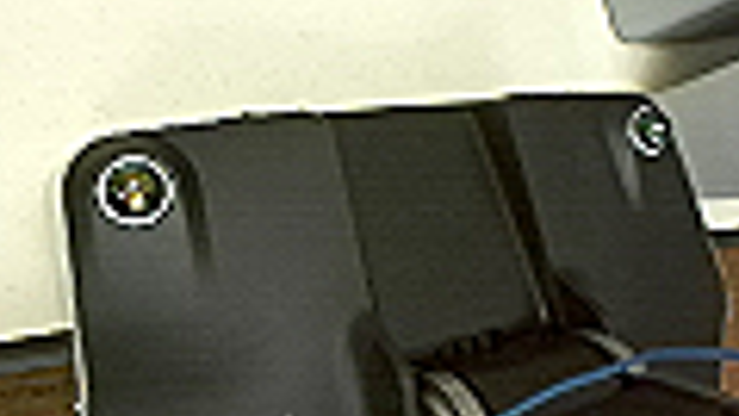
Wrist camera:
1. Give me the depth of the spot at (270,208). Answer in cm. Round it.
48 cm.
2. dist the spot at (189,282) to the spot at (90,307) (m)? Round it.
0.07 m.
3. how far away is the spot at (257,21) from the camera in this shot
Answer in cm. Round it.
78 cm.
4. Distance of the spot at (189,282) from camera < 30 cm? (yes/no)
No.
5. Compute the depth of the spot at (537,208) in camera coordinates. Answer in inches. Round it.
22 in.
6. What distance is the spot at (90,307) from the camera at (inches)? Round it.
16 in.
